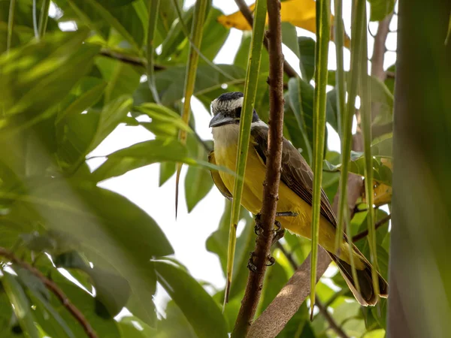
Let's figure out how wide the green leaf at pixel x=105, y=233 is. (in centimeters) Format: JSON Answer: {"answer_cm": 5.0}
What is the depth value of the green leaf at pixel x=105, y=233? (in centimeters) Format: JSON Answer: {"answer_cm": 65.8}
